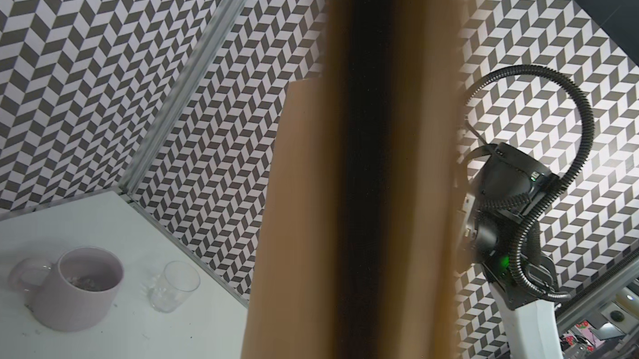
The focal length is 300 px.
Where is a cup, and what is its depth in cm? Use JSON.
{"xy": [72, 299], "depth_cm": 44.9}
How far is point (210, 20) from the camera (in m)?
0.645
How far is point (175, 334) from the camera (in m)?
0.589
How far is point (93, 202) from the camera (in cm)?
66.3
